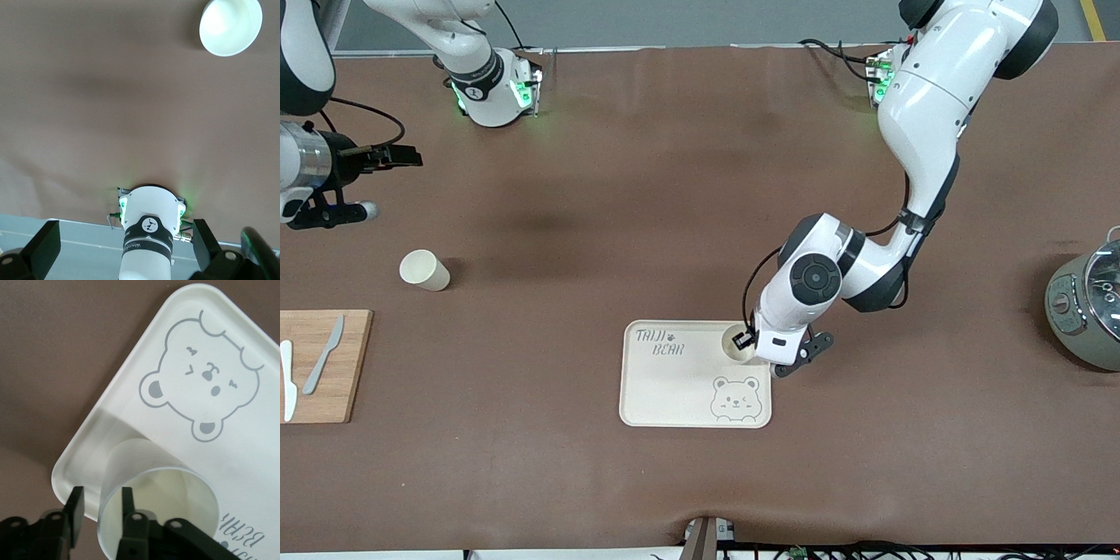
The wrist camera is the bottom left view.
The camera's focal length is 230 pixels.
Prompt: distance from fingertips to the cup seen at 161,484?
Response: roughly 6.9 cm

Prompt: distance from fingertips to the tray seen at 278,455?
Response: roughly 18.9 cm

